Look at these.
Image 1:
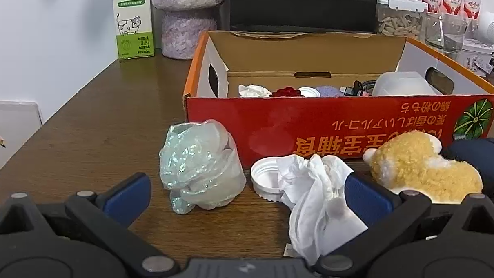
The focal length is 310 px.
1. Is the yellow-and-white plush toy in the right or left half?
right
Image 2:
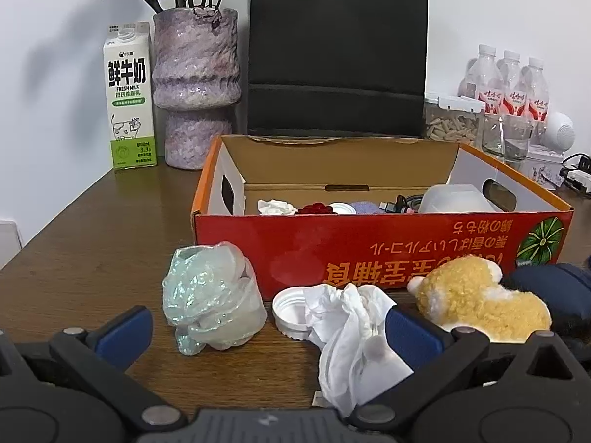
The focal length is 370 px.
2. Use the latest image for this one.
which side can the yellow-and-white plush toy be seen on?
right
